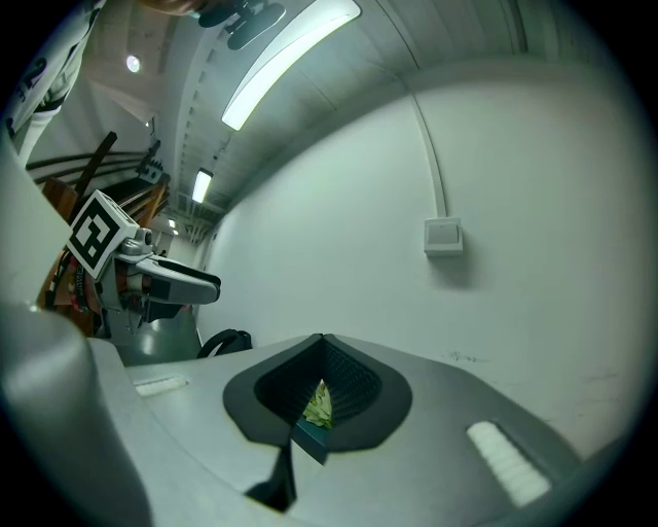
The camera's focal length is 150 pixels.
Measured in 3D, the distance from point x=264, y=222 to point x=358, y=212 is 794mm.
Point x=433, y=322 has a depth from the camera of 297mm.
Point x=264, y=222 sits 1080mm from the camera.
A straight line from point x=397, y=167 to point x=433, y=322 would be 496mm long.
